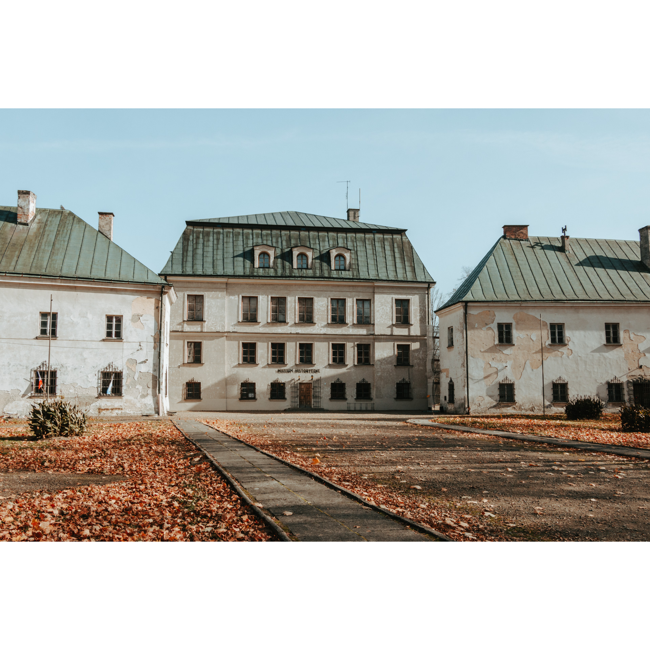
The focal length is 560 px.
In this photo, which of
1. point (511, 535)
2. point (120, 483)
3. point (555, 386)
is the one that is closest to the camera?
point (511, 535)

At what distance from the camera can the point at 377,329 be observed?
34188mm

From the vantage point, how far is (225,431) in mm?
17797

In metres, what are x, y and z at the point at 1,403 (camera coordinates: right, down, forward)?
(-13.82, 3.35, 23.86)

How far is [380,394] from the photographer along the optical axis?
3344 centimetres

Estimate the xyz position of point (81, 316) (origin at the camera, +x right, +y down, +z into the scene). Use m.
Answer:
(-10.99, -0.41, 25.20)

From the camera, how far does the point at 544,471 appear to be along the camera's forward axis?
10016 millimetres

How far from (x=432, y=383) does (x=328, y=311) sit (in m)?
7.67

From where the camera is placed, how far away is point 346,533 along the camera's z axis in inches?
209

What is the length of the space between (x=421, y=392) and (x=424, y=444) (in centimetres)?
1898

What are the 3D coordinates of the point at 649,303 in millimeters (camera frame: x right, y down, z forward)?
(17281, -1144, 29672)

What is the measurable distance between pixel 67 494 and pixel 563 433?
1477 centimetres

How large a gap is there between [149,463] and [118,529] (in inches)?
204

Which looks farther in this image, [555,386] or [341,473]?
[555,386]

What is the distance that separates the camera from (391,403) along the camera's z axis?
3338 centimetres

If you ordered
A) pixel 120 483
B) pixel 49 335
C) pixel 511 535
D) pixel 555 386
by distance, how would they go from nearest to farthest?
pixel 511 535 → pixel 120 483 → pixel 49 335 → pixel 555 386

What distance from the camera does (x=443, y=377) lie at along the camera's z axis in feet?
106

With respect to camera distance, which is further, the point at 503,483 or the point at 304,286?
the point at 304,286

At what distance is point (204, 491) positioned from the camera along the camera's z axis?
303 inches

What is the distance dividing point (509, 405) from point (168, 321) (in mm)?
18386

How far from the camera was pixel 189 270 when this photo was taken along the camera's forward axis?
33281 mm

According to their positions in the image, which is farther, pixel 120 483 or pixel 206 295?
pixel 206 295

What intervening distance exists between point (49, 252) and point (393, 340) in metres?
19.4
